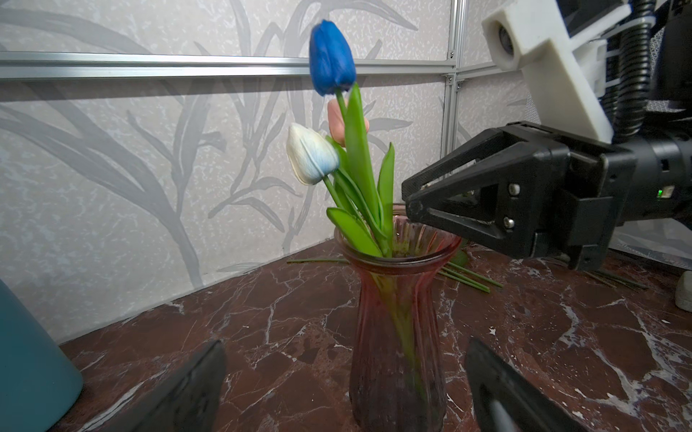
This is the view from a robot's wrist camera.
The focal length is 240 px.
Camera's-eye view: which sideways move, left or right, would risk hitting the vase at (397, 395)?
=> Right
Which side of the vase is its far side from the gripper, left or right, as the camera sees it?
=> Right
